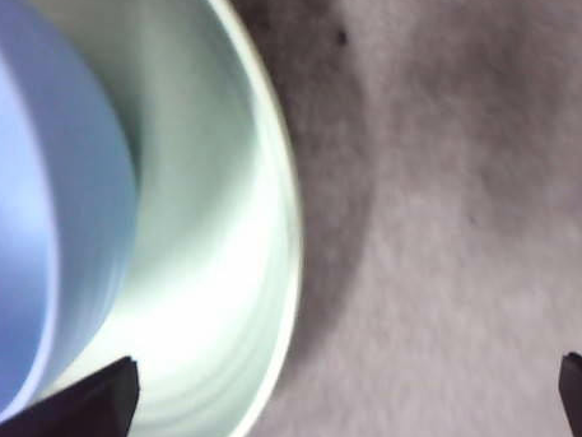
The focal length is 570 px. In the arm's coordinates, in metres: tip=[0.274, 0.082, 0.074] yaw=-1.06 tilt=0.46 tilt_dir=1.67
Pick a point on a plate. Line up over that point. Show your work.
Plate: pixel (237, 277)
Going straight down, the gripper lands at: (421, 307)
Gap right in the image ≈ -0.062 m
Gap up in the image ≈ 0.002 m
Image right, in the arm's axes = (cos(yaw), sin(yaw)) = (cos(-1.06), sin(-1.06)) = (0.489, -0.872)
Image up, in the arm's axes = (-sin(yaw), cos(yaw)) = (0.872, 0.489)
Move = gap right × image right + gap up × image up = -0.062 × (0.489, -0.872) + 0.002 × (0.872, 0.489) = (-0.029, 0.055) m
New position = tip + move = (0.274, 0.082) + (-0.029, 0.055) = (0.245, 0.137) m
Length of the move = √((-0.029)² + 0.055²) = 0.062 m
Lined up before the move (within 0.02 m)? 0.062 ≥ 0.02, so no
